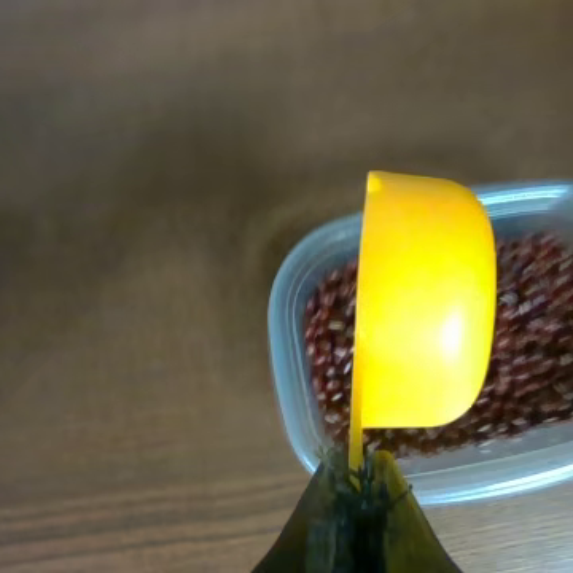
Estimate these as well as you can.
am i left of the bowl seen at (562, 451)
Answer:
yes
am i left of the smooth orange-yellow plastic scoop seen at (427, 257)
Answer:
yes
At what distance from the camera does the smooth orange-yellow plastic scoop seen at (427, 257) appear?
Answer:
10.0 cm
